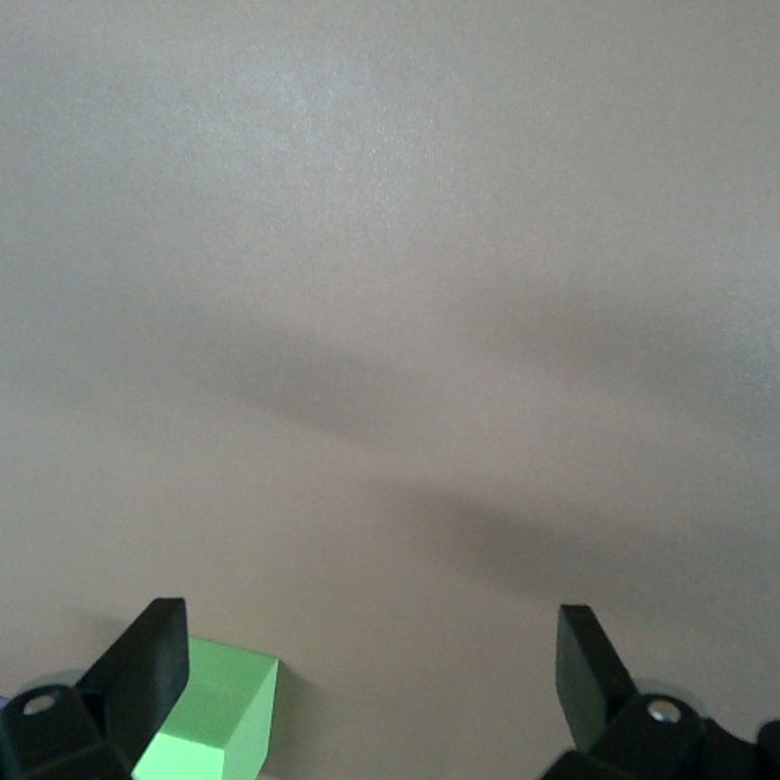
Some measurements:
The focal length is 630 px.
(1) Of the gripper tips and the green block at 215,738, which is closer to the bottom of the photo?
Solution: the green block at 215,738
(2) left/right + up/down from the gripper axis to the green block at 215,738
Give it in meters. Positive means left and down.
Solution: [0.071, 0.086]
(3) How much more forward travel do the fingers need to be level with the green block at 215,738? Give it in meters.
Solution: 0.085
